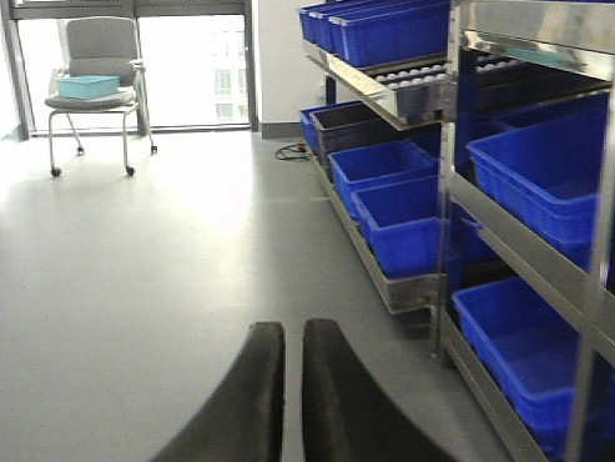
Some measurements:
Weighing point [614, 239] against point [62, 166] for camera distance, the nearer is point [614, 239].
The depth of point [507, 453] is 5ft.
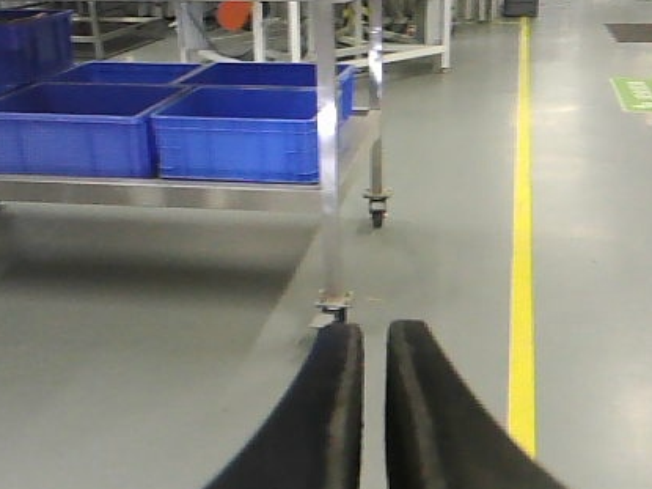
Weighing point [256, 386] against point [71, 57] for camera distance, the nearer is point [256, 386].
The depth of point [371, 84] is 8ft.
